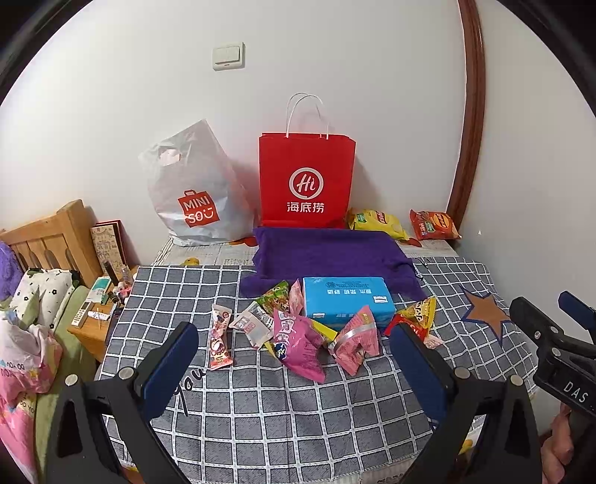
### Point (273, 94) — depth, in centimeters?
50.4 cm

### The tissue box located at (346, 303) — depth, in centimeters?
36.3 cm

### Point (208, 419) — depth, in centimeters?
24.4 cm

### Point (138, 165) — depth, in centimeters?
57.2 cm

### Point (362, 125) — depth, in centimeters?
56.9 cm

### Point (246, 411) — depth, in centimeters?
26.0 cm

